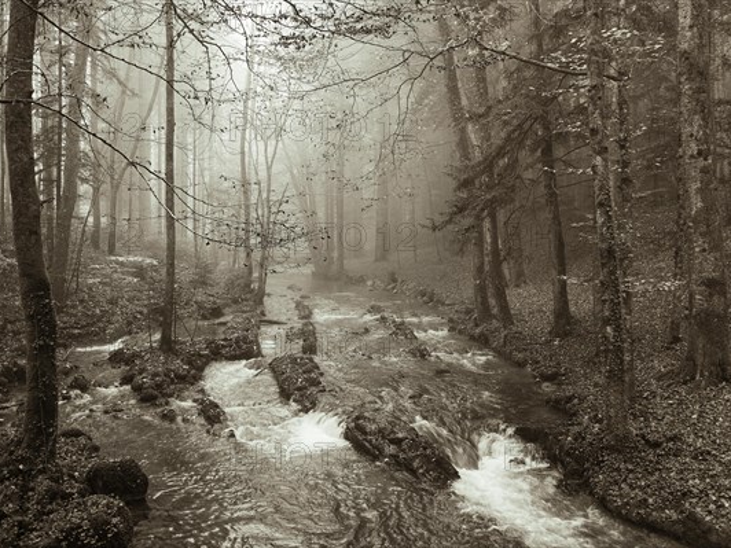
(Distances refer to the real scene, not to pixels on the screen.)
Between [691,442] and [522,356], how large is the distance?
6505 millimetres

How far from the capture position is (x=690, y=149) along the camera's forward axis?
9297 mm

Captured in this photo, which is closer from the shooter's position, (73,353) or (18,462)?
(18,462)

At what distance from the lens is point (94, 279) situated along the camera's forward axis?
66.8ft

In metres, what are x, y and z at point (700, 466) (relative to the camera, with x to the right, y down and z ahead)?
(4.67, 2.69, 7.29)

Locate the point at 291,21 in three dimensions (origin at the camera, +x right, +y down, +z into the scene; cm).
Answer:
(-75, -257, 529)

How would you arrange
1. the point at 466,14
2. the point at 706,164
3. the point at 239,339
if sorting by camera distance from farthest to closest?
the point at 239,339 → the point at 706,164 → the point at 466,14

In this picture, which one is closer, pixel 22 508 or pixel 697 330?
pixel 22 508

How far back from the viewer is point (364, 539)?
7015 millimetres

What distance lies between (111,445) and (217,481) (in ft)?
7.71

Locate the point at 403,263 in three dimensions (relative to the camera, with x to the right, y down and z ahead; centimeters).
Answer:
(259, -75, 3579)

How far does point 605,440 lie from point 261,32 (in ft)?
25.1

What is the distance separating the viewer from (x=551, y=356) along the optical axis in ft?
44.7

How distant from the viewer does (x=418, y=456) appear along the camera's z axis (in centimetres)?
895

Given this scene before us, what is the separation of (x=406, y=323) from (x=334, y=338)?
330cm

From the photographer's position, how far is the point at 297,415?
1132 centimetres

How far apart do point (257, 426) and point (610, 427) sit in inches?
261

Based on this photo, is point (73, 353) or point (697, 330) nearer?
point (697, 330)

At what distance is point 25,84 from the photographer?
6.62m

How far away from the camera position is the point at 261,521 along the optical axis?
24.1 feet

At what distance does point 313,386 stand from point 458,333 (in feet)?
24.9

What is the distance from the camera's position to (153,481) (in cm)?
824

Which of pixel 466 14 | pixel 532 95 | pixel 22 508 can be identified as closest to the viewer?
pixel 22 508
